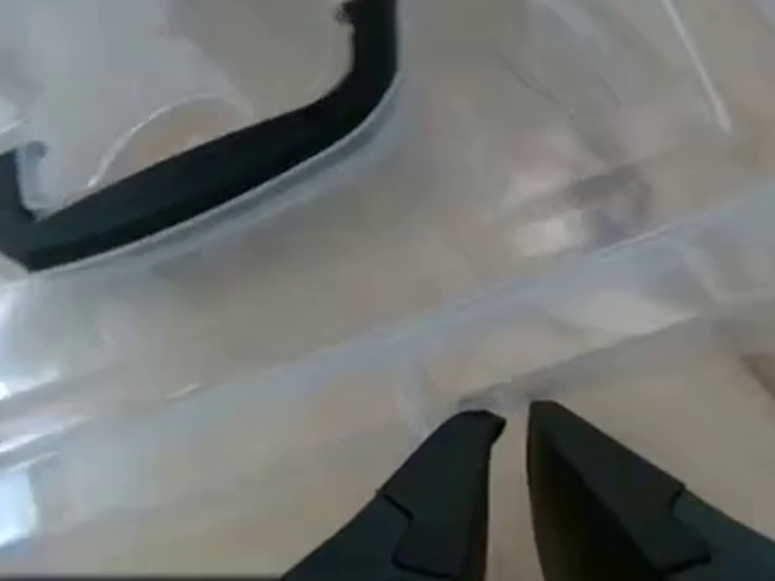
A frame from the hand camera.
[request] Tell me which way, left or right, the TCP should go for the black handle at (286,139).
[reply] Left
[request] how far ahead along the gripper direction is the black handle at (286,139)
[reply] 7.6 centimeters
